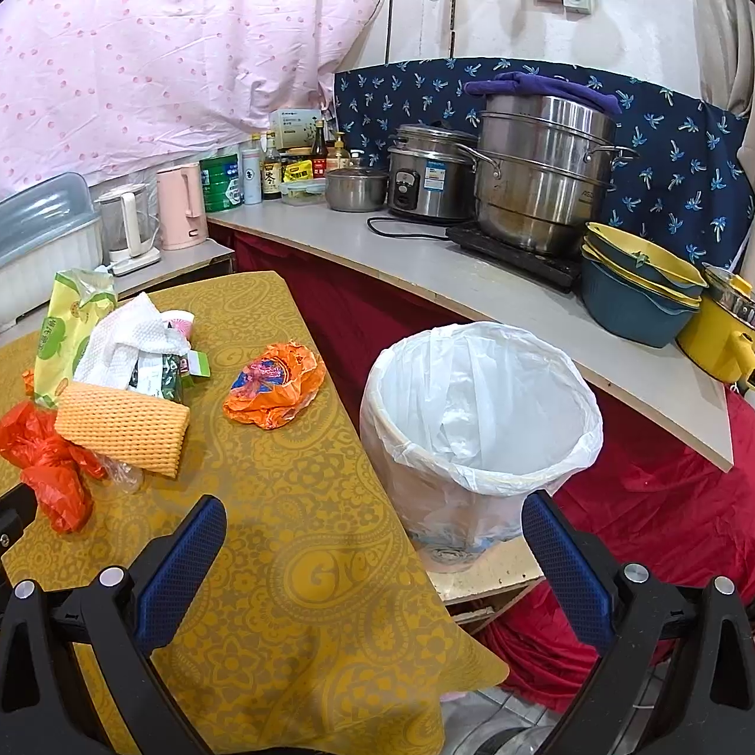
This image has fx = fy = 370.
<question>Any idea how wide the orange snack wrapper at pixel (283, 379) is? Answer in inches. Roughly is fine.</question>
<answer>4</answer>
